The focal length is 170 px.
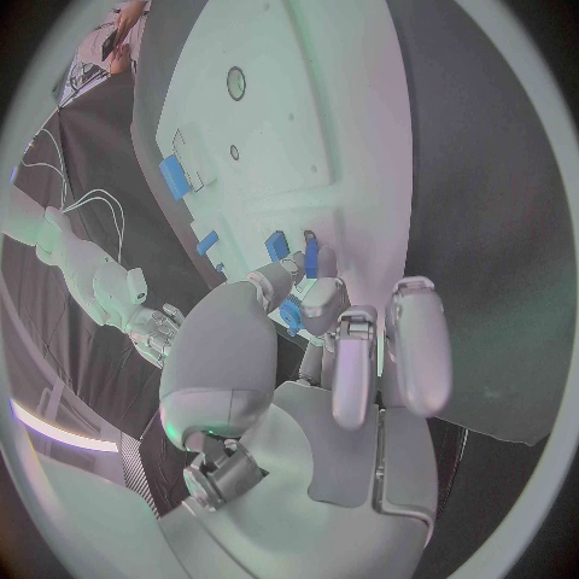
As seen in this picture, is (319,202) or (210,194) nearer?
(319,202)

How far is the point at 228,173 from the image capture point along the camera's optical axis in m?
0.154

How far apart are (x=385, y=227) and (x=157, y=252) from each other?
1.194 metres

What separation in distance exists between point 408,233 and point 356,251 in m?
0.043

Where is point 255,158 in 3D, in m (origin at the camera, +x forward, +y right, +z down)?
(0.116, -0.031, -0.088)

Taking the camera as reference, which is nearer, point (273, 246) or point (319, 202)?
point (319, 202)

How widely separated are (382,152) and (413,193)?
0.028 metres

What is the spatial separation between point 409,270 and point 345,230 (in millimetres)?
55

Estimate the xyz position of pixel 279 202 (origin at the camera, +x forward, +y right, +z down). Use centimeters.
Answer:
(13.9, -1.2, -6.5)

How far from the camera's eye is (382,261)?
0.111 meters

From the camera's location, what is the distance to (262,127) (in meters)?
0.094

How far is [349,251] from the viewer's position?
127 millimetres

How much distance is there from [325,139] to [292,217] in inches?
2.44

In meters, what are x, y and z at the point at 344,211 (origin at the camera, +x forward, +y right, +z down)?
(0.109, 0.037, -0.046)

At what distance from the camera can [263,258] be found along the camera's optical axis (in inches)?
8.81

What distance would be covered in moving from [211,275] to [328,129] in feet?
1.806

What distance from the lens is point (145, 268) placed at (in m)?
0.792

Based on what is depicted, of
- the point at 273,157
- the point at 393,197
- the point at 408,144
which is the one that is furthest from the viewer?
the point at 273,157

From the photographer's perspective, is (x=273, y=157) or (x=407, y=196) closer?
(x=407, y=196)

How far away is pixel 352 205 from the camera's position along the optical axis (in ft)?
0.333

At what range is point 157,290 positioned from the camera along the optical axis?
90.1cm

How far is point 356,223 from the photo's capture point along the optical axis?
0.108m

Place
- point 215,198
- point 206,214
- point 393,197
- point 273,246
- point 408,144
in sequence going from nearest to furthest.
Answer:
point 408,144
point 393,197
point 273,246
point 215,198
point 206,214
